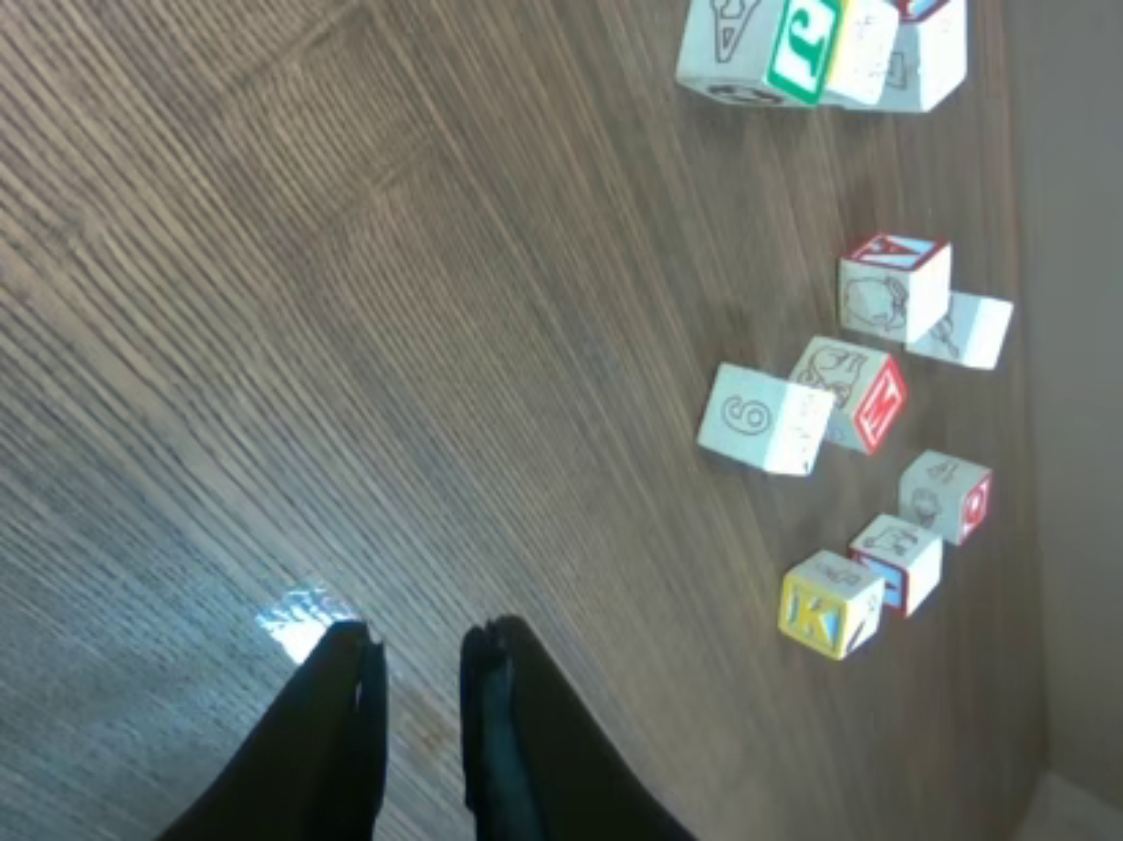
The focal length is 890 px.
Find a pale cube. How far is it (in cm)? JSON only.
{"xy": [946, 486], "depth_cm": 42.0}
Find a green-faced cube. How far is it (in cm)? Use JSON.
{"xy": [765, 17], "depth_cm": 23.7}
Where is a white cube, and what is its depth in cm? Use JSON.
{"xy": [765, 423], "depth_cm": 29.1}
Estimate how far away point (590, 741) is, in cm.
6.7
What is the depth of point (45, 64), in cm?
15.5
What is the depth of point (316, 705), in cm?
7.2
